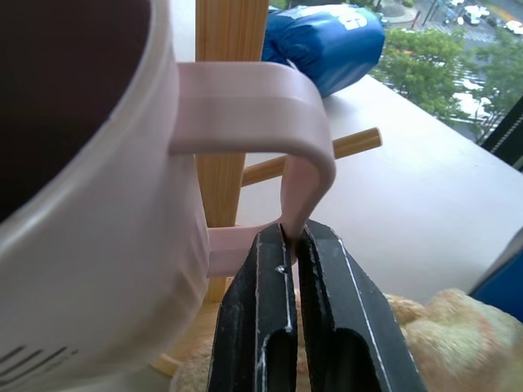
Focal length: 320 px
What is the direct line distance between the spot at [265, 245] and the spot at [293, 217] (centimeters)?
1.0 cm
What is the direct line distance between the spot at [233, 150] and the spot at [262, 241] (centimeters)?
2.8 cm
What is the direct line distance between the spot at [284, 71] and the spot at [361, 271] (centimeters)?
4.7 cm
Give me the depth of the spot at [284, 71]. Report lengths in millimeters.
71 mm
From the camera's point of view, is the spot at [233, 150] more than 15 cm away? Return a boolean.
false
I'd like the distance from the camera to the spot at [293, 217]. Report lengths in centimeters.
8.1 cm
